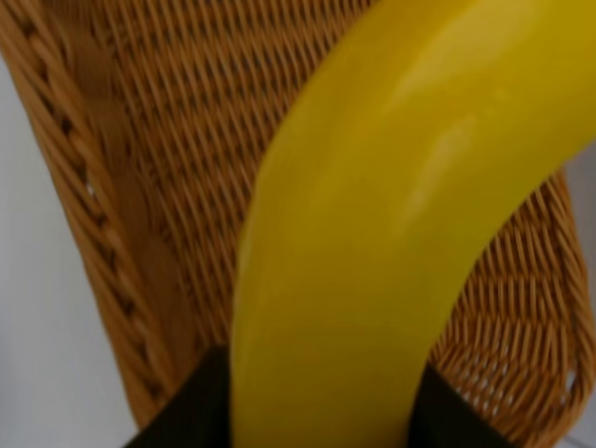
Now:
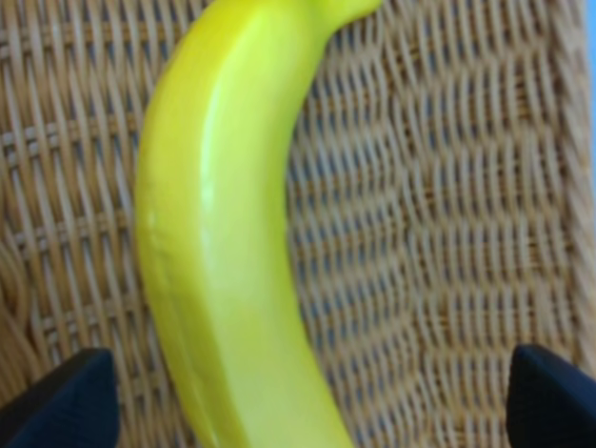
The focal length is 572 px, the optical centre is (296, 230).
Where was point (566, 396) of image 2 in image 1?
on the gripper
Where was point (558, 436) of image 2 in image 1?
on the gripper
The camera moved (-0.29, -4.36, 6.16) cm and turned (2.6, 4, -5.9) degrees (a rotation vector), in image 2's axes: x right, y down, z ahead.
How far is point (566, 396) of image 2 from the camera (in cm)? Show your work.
Same point in image 1: it moves with the camera, so can't triangulate
Estimated depth ≈ 10.0 cm
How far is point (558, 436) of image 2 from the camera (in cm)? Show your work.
Same point in image 1: it moves with the camera, so can't triangulate
Estimated depth ≈ 10.3 cm
